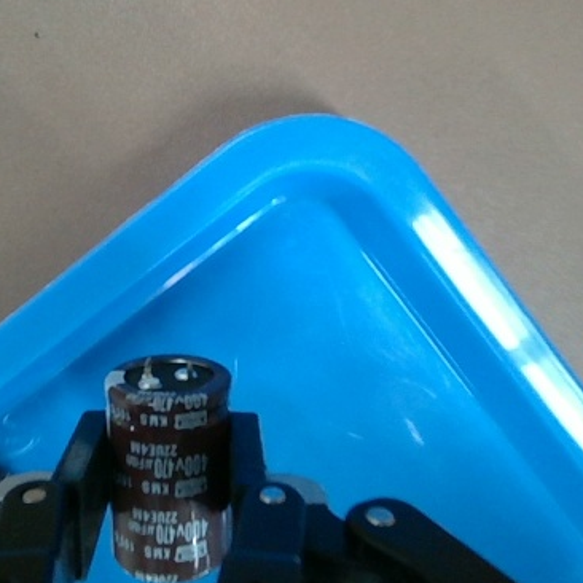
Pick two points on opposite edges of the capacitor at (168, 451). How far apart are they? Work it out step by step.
Physical size ≈ 4.9 cm
Edge pixels: (168, 356), (168, 582)
Size in the image = 582 − 356 = 226 px
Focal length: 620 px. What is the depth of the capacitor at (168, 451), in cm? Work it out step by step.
Distance from the camera = focal length × physical size ÷ size in the image = 620 × 4.9 ÷ 226 = 13.4 cm
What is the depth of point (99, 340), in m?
0.196
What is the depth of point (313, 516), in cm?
11.8
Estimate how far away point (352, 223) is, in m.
0.184
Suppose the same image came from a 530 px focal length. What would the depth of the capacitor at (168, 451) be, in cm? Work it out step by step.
Distance from the camera = focal length × physical size ÷ size in the image = 530 × 4.9 ÷ 226 = 11.5 cm
